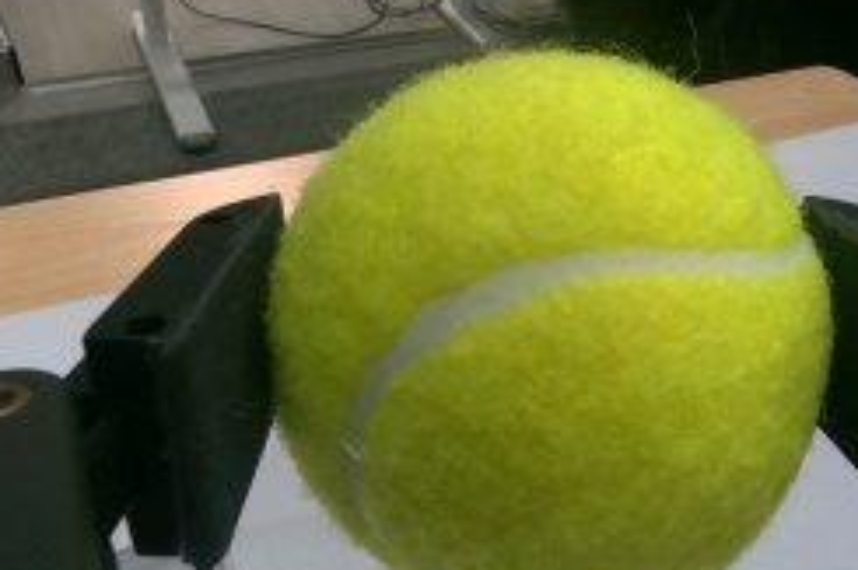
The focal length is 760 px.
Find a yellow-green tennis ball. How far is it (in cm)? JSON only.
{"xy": [548, 305], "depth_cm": 7.6}
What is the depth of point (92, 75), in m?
1.645
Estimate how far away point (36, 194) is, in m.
1.357
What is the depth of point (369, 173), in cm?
8.6
